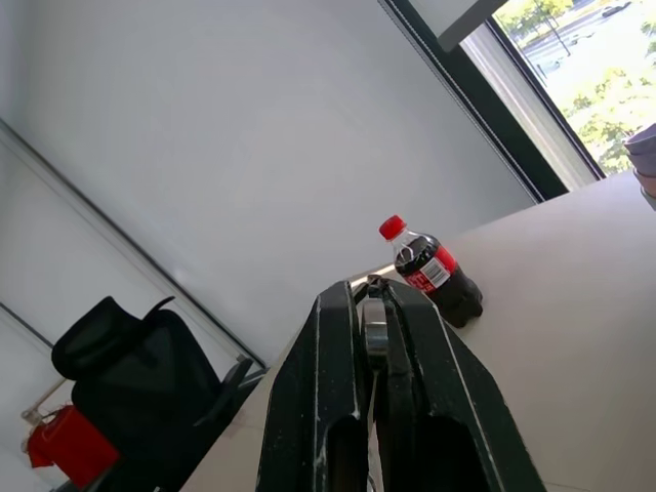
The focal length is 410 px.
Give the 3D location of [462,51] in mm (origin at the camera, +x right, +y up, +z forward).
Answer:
(251, 355, 725)

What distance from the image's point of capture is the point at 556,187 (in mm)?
762

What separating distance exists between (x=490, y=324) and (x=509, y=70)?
606 mm

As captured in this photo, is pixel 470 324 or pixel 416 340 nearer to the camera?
pixel 416 340

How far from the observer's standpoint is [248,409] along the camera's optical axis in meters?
0.773

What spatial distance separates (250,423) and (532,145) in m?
0.723

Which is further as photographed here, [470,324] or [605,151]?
[605,151]

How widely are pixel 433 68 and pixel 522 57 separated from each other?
241 millimetres

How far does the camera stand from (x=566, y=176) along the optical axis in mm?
759

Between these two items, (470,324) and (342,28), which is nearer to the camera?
(470,324)

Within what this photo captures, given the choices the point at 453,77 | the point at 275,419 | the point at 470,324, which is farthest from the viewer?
the point at 453,77

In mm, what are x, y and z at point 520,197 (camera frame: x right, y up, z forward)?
(400, 103, 819)

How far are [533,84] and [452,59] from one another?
0.719ft

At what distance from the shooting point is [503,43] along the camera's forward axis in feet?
2.710

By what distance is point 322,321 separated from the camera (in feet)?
0.247

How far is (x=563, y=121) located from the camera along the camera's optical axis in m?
0.826

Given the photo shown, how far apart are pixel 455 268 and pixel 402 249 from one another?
6.3 cm

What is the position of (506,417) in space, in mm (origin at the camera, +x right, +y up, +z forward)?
(27, -25, 59)

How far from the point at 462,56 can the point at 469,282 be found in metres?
0.476

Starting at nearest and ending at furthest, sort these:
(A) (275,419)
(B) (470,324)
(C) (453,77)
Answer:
(A) (275,419) < (B) (470,324) < (C) (453,77)

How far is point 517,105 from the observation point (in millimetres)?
750

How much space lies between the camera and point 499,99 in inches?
28.74

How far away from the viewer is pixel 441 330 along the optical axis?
7.3cm
